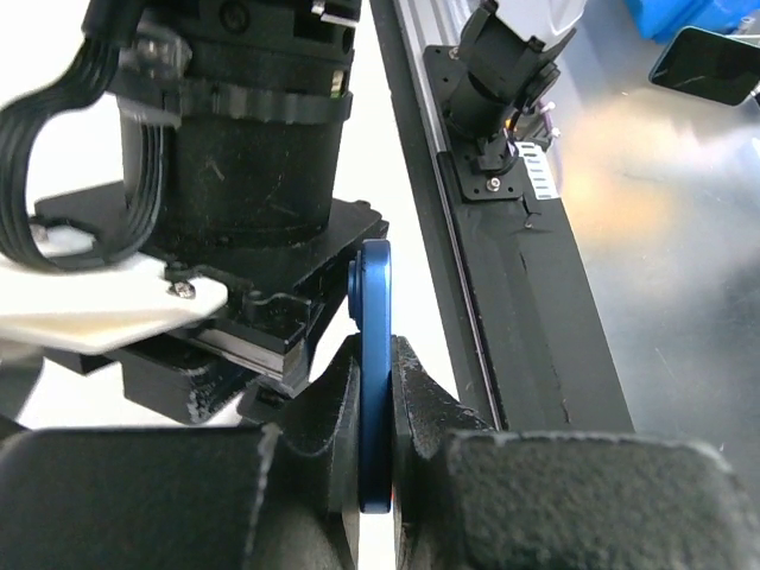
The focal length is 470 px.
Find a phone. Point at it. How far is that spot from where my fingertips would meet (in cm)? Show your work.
Where the fingertips would meet: pixel (368, 350), depth ≈ 14.9 cm
Phone: pixel (705, 64), depth ≈ 59.1 cm
Forward = object depth - fingertip depth = 59.1 - 14.9 = 44.2 cm
Right of the fingertips ≈ 42.7 cm
Down from the fingertips ≈ -31.3 cm
Straight-line distance = sqrt(forward^2 + right^2 + down^2) = sqrt(44.2^2 + 42.7^2 + (-31.3)^2) = 69.0 cm
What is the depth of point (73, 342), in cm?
9.4
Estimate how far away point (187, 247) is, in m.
0.113
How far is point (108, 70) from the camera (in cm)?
9.3
